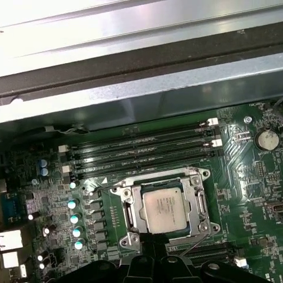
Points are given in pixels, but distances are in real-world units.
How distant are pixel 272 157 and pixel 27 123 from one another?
23.0 cm

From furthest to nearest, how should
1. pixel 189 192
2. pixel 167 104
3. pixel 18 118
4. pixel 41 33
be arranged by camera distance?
1. pixel 41 33
2. pixel 189 192
3. pixel 167 104
4. pixel 18 118

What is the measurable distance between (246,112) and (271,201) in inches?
3.70

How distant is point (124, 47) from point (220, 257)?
0.810 feet

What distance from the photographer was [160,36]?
10.56 inches

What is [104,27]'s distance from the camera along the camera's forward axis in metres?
0.269

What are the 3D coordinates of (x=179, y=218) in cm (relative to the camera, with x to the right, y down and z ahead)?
(3.7, 7.6, 22.9)

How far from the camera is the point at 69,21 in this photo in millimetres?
270

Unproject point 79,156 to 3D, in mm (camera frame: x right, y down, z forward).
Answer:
(-64, 16, 239)

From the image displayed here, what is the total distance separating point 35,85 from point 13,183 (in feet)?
0.575

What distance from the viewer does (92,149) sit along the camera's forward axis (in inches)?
9.46

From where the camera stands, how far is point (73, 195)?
9.48 inches

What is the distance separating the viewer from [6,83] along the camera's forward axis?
0.093 m

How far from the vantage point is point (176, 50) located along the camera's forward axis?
9.3 cm

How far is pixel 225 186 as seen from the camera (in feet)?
0.779

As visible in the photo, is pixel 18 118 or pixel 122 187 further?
pixel 122 187

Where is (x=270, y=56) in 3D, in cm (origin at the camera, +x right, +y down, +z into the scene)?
(5.1, -3.4, 9.3)

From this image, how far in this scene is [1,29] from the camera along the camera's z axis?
0.271 m

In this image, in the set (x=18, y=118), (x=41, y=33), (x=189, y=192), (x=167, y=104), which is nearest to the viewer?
(x=18, y=118)

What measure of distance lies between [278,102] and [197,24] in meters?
0.127

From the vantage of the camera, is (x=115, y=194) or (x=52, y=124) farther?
(x=115, y=194)

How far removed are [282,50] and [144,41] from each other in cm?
20.0

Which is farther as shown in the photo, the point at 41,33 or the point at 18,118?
the point at 41,33
